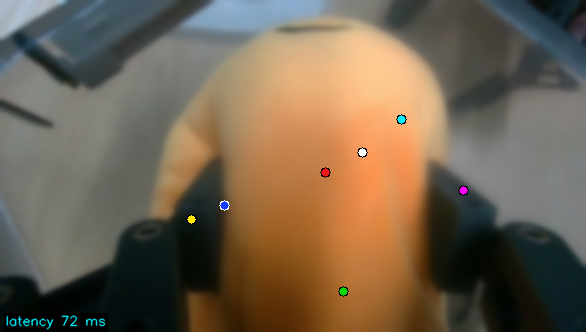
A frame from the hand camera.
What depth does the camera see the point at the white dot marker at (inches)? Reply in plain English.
The estimated depth of the point at the white dot marker from the camera is 3.2 inches.
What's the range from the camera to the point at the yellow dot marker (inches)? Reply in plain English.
The point at the yellow dot marker lies at roughly 2.9 inches from the camera.
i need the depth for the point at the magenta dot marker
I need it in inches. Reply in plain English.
Relative to the camera, the point at the magenta dot marker sits at a depth of 3.2 inches.
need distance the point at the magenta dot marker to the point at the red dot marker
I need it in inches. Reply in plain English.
The actual distance between the point at the magenta dot marker and the point at the red dot marker is close to 1.5 inches.
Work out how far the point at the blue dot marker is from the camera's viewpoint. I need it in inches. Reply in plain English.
The distance between the lens and the point at the blue dot marker is 3.3 inches.
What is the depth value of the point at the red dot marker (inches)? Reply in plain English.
By my estimate, the point at the red dot marker is 3.1 inches from the camera.
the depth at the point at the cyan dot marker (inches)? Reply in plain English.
The camera is separated from the point at the cyan dot marker by 3.4 inches.
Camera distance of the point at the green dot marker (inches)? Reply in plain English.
In this image, the depth of the point at the green dot marker is roughly 3.0 inches.
